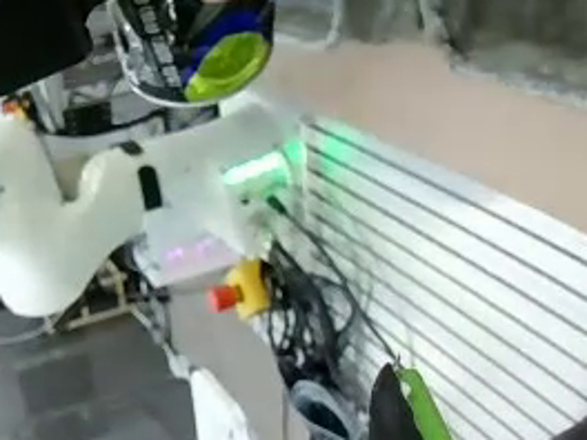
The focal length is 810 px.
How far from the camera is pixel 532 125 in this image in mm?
447

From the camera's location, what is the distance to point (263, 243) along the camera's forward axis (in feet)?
3.48

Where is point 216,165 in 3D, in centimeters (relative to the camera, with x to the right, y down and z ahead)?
(-9.4, -6.7, 100.1)

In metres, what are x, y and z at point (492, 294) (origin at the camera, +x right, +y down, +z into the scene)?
(0.188, 0.069, 0.745)

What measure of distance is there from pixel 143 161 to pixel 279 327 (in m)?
0.34

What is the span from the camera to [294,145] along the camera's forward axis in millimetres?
1005

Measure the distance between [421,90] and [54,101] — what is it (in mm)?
2044

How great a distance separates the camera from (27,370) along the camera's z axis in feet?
14.57

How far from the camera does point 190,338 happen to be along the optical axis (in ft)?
13.10

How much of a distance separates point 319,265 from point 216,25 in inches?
31.88

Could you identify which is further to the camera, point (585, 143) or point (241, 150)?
point (241, 150)

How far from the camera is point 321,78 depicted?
2.103 ft

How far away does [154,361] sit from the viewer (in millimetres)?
4658

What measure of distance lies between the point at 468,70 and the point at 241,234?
72.4cm

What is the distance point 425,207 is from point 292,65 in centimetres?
22.0

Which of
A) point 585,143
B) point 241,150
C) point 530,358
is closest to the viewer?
point 585,143

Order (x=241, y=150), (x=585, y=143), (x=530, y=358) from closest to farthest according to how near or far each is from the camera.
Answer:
1. (x=585, y=143)
2. (x=530, y=358)
3. (x=241, y=150)

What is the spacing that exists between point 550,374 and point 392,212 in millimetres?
256

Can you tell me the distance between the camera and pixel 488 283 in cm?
74.8

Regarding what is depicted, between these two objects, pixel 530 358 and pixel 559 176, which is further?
pixel 530 358

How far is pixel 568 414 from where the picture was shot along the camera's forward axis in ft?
2.25

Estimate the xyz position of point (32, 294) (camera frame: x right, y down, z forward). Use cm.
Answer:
(-30.3, 8.9, 91.1)
